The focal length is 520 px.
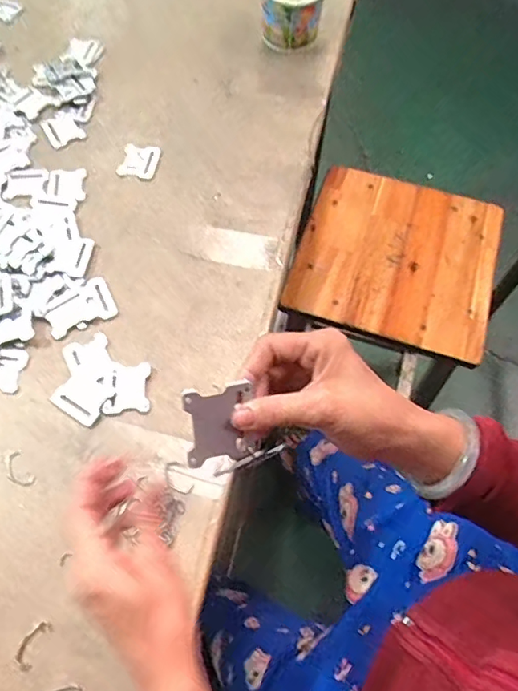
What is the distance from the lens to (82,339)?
1.743 feet

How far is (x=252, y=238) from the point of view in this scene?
23.69 inches

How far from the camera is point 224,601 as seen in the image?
0.72 m

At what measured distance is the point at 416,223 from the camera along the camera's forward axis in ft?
2.69

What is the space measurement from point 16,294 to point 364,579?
48.9cm

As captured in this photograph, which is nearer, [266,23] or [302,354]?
[302,354]

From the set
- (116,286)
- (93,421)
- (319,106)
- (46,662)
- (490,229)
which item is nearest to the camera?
(46,662)

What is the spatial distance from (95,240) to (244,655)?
20.53 inches

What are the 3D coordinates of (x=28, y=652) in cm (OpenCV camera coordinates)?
(-18.3, 24.4, 41.3)

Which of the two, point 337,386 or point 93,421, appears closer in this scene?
point 337,386

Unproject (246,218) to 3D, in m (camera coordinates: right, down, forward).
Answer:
(-0.015, -0.151, 0.618)

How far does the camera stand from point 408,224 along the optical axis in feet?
2.71

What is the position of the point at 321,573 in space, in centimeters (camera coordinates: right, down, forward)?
(14.1, 51.2, 116.4)

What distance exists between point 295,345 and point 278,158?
40.7cm

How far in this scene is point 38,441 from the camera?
0.49m

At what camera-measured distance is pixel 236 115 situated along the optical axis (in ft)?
2.27

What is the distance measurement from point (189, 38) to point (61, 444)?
23.61 inches

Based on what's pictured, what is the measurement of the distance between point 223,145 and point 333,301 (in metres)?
0.26

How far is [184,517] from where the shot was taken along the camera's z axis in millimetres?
460

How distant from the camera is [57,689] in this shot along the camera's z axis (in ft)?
1.31

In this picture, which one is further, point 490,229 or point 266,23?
point 490,229

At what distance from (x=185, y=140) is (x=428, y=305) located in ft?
1.35

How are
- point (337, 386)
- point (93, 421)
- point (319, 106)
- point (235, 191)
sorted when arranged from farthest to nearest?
point (319, 106) → point (235, 191) → point (93, 421) → point (337, 386)
